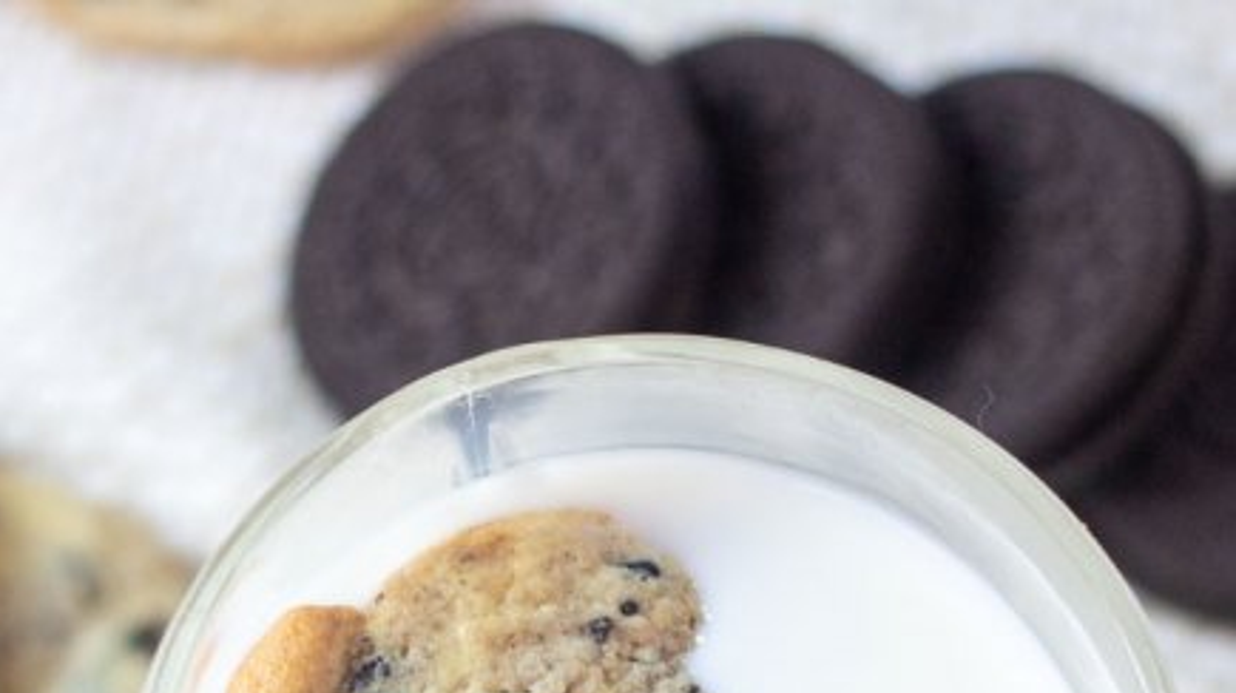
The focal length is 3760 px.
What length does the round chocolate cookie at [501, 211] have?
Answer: 4.7 cm
